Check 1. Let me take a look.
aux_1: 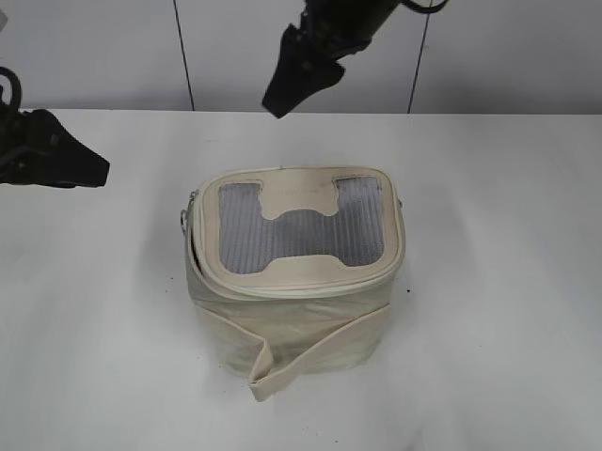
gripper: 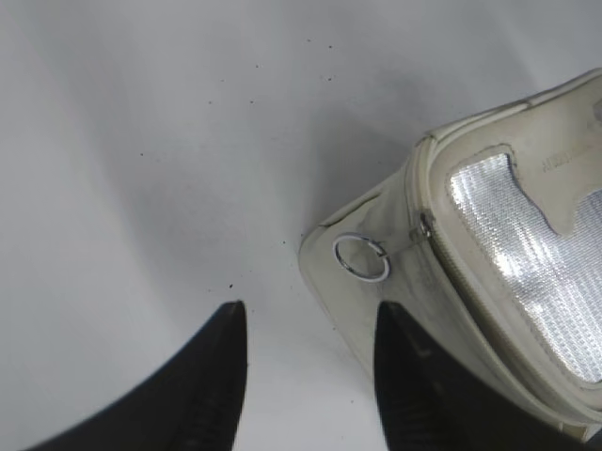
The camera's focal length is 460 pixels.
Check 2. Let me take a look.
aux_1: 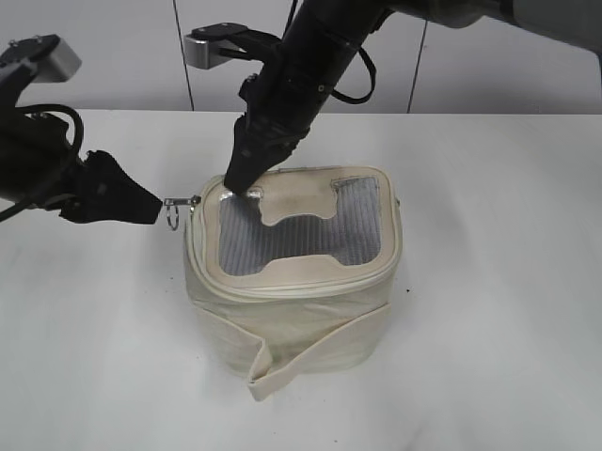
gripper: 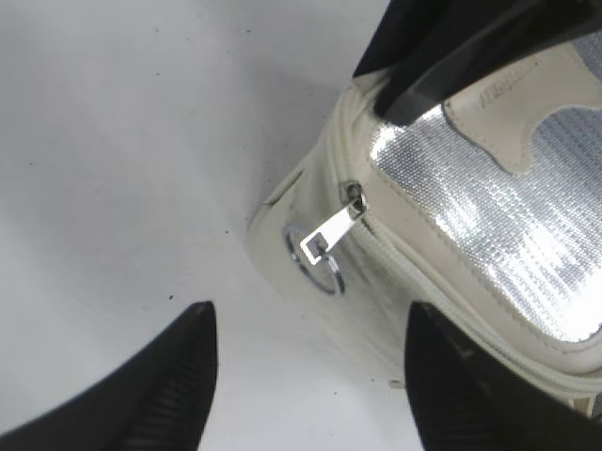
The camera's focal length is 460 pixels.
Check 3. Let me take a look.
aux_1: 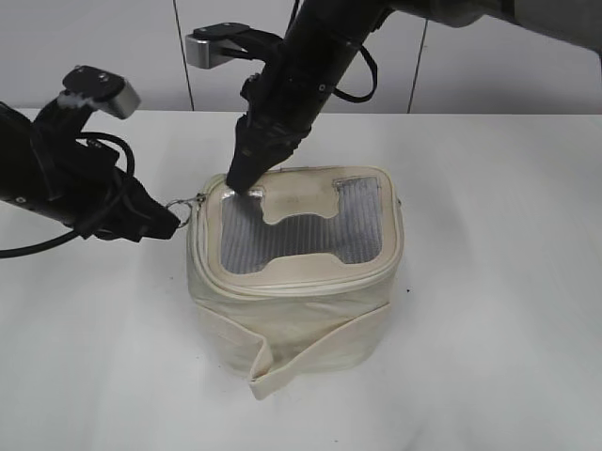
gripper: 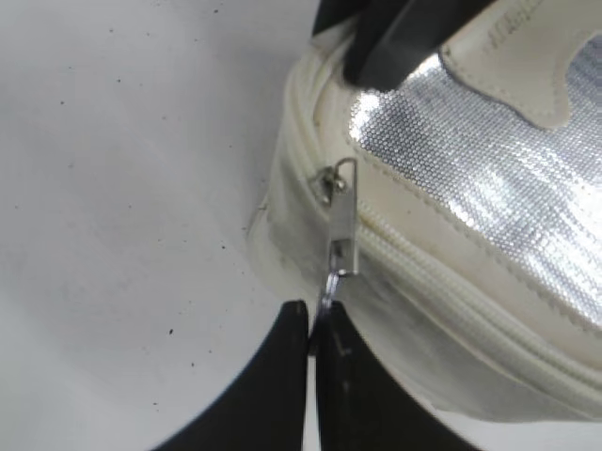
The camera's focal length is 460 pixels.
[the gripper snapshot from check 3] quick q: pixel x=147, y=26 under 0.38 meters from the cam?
yes
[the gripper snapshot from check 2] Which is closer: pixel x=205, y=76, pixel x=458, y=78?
Pixel x=458, y=78 is the nearer one.
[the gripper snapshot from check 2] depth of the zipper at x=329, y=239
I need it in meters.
The zipper at x=329, y=239 sits about 0.153 meters away.
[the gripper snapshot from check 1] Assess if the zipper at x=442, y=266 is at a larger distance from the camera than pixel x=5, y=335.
no
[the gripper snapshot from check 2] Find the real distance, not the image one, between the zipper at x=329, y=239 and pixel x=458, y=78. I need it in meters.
Approximately 0.067 meters.
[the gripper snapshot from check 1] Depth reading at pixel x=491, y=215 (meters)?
About 0.206 meters from the camera.
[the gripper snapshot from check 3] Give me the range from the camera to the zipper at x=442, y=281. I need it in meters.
Its depth is about 0.111 meters.
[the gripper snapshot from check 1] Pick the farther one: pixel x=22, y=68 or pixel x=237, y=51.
Pixel x=237, y=51, I'd say.
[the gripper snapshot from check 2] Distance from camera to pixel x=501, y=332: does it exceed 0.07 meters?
yes
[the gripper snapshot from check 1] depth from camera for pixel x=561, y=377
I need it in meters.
Its depth is about 0.190 meters.
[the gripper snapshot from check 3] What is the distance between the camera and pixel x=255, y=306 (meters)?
It's 0.232 meters away.
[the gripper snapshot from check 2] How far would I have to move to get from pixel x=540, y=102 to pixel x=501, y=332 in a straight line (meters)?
About 0.095 meters apart.
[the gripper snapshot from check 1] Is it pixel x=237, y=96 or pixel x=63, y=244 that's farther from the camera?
pixel x=237, y=96
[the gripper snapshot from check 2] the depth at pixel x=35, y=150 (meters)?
Pixel x=35, y=150 sits about 0.250 meters away.
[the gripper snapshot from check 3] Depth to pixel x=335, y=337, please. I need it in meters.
It's roughly 0.096 meters from the lens.
